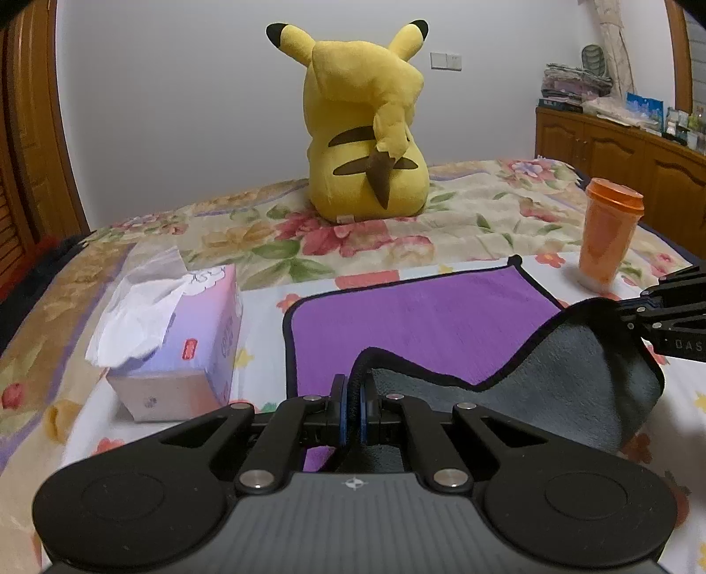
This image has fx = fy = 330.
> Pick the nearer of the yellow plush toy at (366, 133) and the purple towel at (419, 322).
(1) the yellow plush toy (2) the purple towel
(2)
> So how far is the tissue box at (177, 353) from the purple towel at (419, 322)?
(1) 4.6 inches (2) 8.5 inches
(2)
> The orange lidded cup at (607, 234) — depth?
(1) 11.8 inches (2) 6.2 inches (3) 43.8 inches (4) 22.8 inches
(1)
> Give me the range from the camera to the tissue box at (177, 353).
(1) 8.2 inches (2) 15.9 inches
(1)
